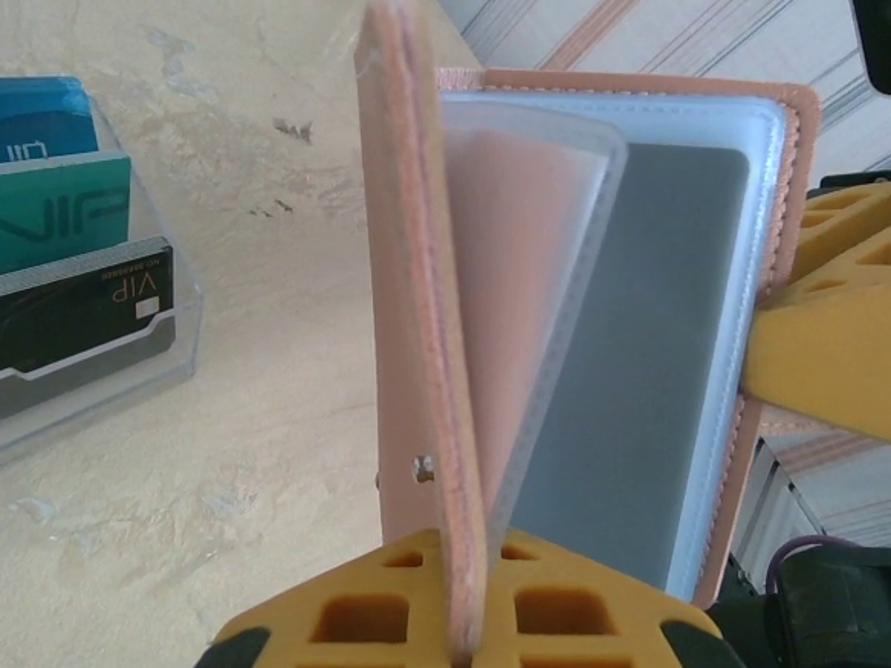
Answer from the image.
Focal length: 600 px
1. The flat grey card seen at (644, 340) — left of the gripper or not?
no
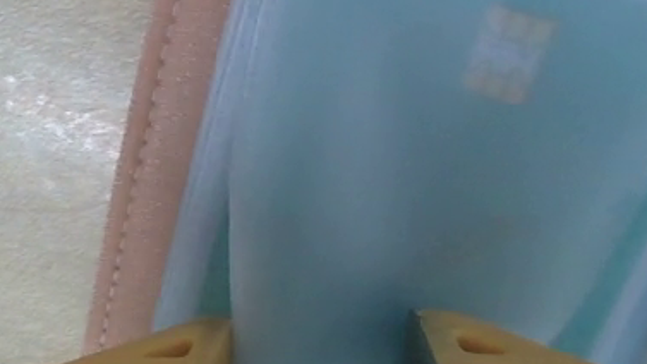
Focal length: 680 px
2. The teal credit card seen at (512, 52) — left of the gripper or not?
no
